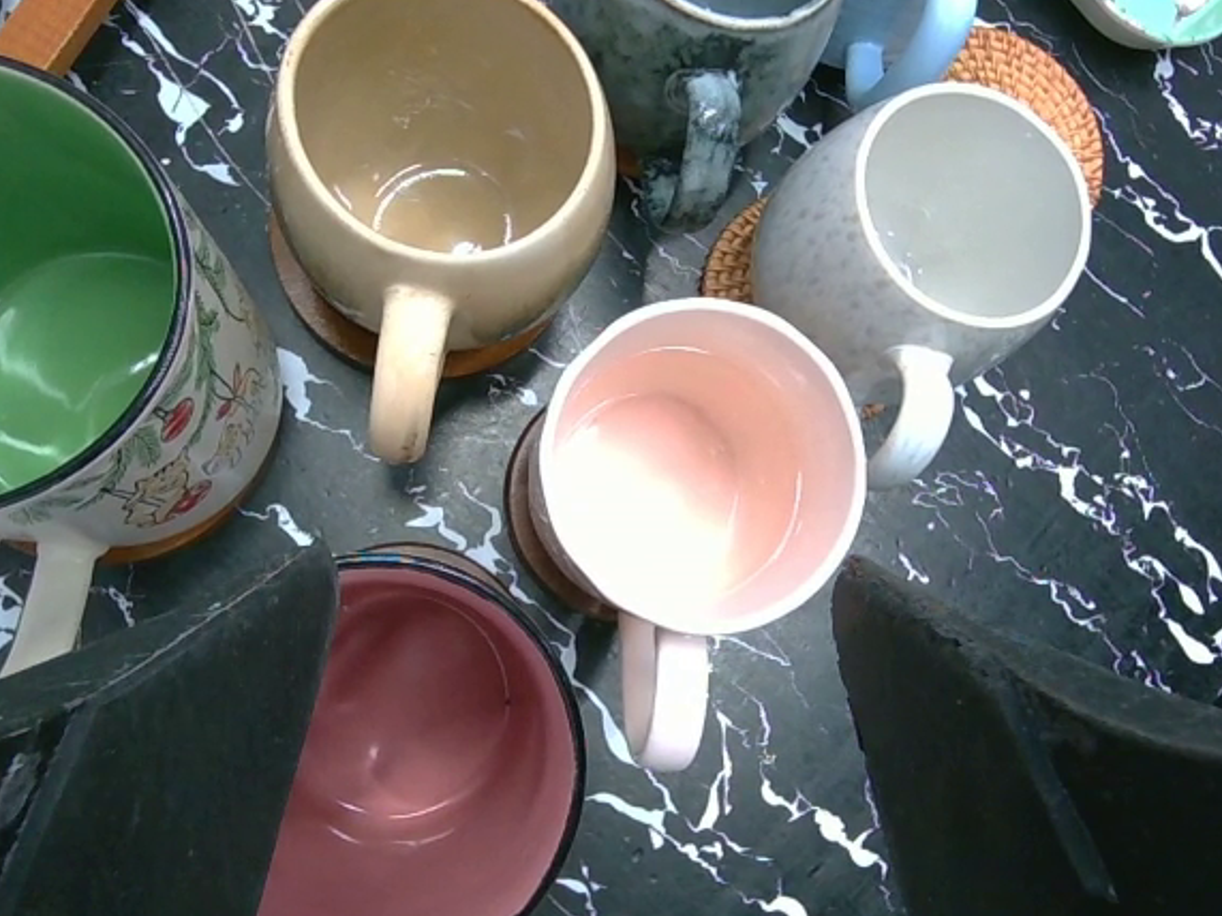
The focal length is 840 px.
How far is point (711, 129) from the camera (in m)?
0.246
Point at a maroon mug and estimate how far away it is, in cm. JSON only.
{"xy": [431, 816], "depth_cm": 27.0}
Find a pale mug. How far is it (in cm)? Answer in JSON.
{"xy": [921, 240], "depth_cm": 30.1}
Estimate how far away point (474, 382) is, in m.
0.308
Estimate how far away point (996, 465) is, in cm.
34.0
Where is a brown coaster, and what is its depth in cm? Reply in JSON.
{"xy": [523, 533], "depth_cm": 29.8}
